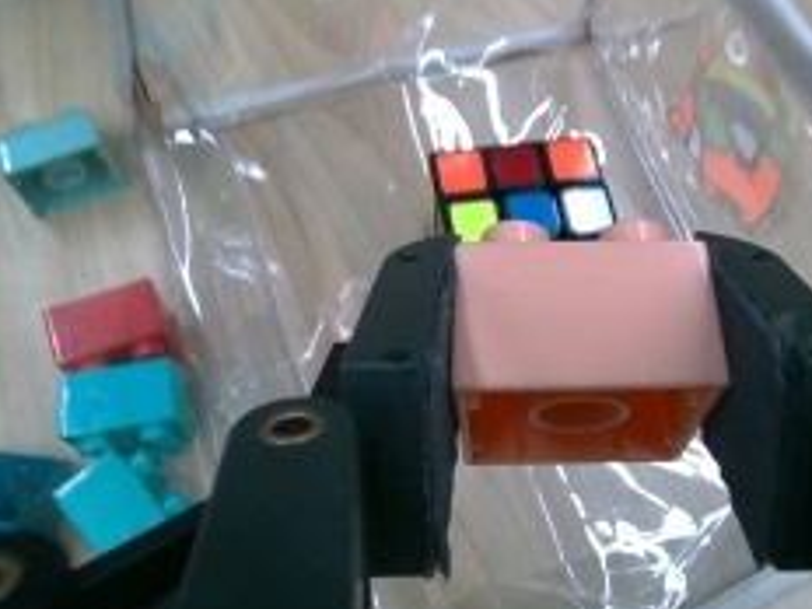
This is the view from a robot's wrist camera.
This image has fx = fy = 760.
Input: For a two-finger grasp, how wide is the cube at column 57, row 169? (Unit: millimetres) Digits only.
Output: 34
